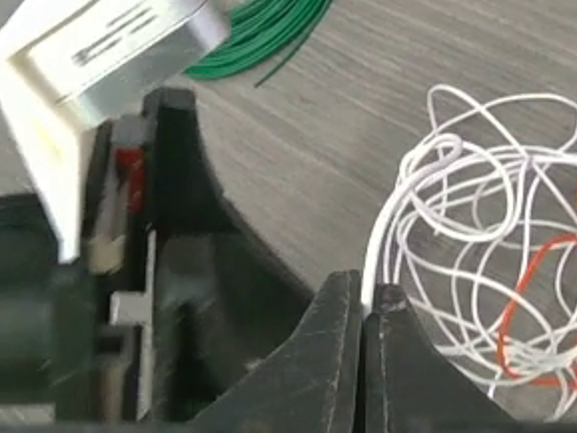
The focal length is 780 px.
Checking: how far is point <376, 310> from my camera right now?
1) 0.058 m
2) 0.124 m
2
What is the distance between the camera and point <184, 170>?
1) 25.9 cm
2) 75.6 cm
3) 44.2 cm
1
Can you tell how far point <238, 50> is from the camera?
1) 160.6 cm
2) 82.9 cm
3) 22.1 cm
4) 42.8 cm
4
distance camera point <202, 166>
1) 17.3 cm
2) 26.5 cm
2
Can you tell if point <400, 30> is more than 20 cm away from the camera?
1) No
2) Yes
2
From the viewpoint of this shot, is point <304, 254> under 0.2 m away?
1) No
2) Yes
1
